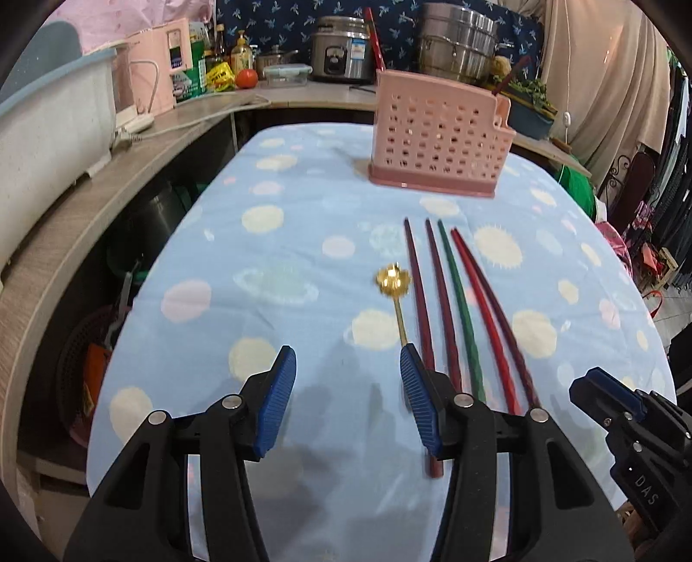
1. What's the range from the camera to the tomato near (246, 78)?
Roughly 61.9 centimeters
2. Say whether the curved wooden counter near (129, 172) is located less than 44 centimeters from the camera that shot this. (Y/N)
Y
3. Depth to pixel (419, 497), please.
Roughly 11.3 centimeters
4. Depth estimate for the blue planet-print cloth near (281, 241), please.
Roughly 24.1 centimeters
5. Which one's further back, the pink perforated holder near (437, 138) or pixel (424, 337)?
The pink perforated holder near (437, 138)
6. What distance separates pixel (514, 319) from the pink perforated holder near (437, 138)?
Roughly 21.8 centimeters
